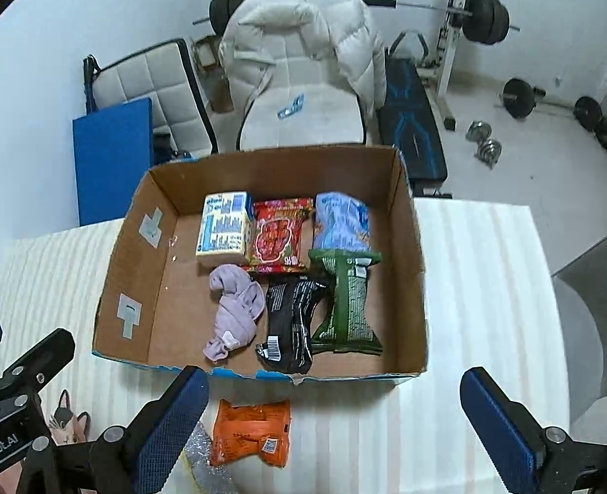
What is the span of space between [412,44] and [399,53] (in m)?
0.104

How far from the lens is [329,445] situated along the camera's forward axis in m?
0.280

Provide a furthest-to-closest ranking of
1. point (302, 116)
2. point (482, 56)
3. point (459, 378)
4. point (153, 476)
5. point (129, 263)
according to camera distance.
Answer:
point (482, 56), point (302, 116), point (129, 263), point (459, 378), point (153, 476)

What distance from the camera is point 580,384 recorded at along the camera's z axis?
0.455 metres

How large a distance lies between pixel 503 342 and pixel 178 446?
373 millimetres

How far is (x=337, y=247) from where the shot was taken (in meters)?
0.338

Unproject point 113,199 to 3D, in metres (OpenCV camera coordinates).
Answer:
(-0.582, -0.161, 0.795)

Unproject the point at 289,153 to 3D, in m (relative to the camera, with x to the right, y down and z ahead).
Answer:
(-0.018, -0.109, 0.344)

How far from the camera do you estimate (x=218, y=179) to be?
38.5 centimetres

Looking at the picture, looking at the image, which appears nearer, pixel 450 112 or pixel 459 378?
pixel 459 378

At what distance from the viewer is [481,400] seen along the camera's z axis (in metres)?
0.076

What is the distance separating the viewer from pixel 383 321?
33.2cm

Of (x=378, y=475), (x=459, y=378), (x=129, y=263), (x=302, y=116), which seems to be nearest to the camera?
(x=378, y=475)

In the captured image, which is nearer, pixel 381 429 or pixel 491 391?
pixel 491 391

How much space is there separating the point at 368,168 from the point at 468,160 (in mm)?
1283

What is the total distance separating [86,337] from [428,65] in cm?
206.3

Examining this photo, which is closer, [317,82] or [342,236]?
[342,236]

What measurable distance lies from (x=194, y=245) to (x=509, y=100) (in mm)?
2058

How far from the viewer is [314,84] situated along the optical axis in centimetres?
107.6

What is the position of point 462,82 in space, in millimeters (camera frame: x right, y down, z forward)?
(1060, -1188, 1693)

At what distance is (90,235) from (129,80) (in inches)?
23.55

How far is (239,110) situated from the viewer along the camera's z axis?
115.1 centimetres

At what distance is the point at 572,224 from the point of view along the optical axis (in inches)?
43.55
